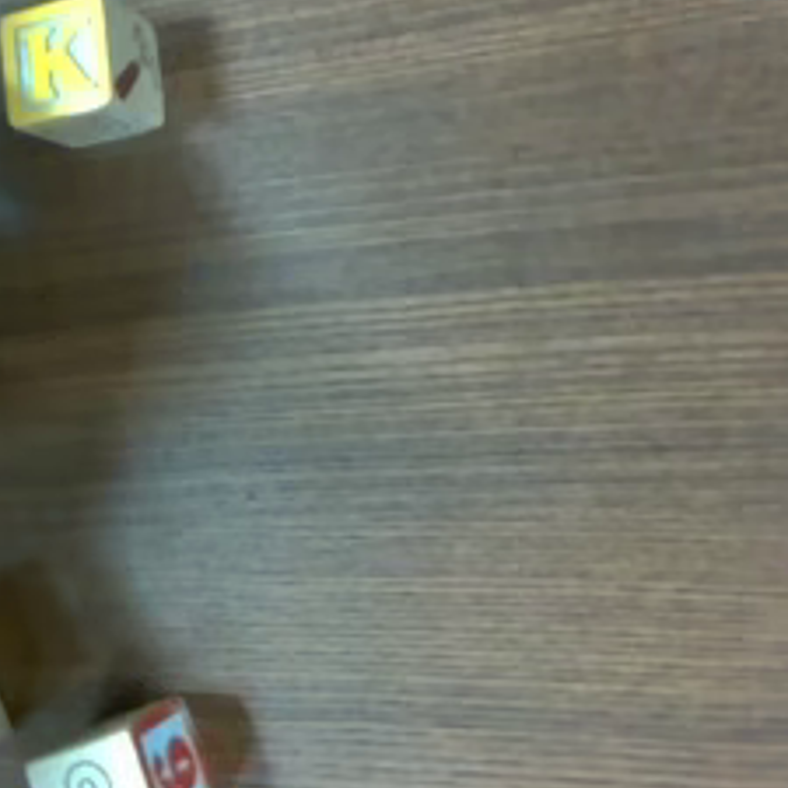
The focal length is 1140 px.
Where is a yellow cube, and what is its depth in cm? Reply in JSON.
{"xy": [78, 50], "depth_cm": 27.9}
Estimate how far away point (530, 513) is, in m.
0.260
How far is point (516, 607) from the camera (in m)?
0.259
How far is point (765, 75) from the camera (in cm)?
25.2
